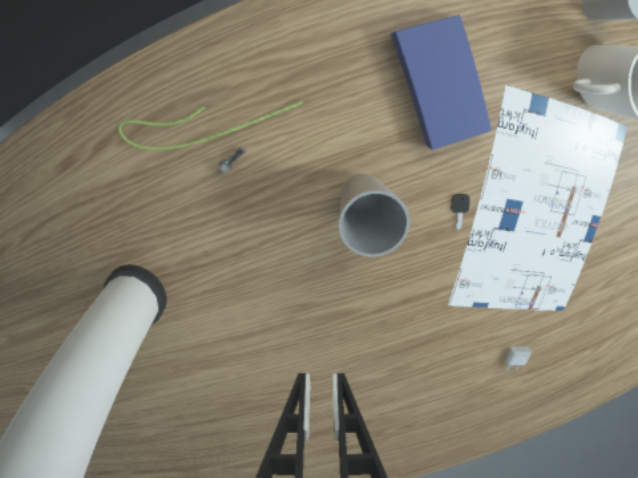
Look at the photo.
Measured from the camera, is the cup at pixel x=371, y=217 farther than the box at pixel x=443, y=81? Return a boolean.
Answer: True
Measured from the camera, is the spot at pixel x=429, y=404 farther than the mug at pixel x=617, y=75? Return a boolean.
Answer: True
Measured from the camera, is the spot at pixel x=60, y=53 farther than the key at pixel x=460, y=206? Return a boolean.
Answer: True
Measured from the camera, is the spot at pixel x=422, y=36 farther than the spot at pixel x=451, y=187? Return a boolean.
Answer: False
Measured from the camera, is the bolt at pixel x=227, y=162 farther than the spot at pixel x=287, y=9? Return a boolean.
Answer: True
